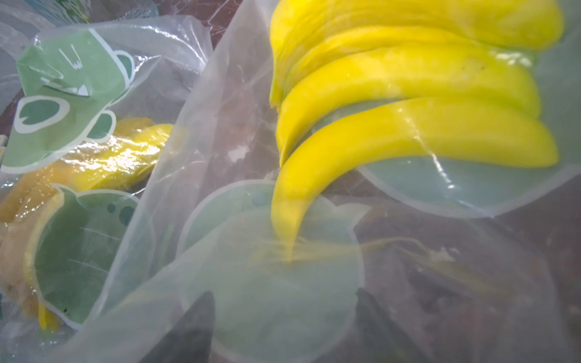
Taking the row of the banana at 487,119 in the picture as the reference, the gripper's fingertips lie below it.
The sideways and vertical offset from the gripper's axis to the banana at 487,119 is 11 cm to the right and 7 cm up.
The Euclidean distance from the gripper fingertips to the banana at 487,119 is 14 cm.
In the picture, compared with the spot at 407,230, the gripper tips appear lower.
